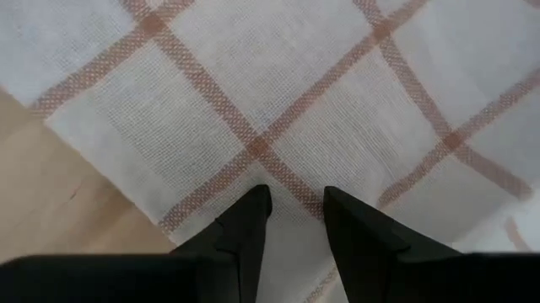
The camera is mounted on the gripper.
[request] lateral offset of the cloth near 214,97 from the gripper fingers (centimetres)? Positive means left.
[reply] +3.2
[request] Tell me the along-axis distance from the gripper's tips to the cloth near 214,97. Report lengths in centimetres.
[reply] 0.8
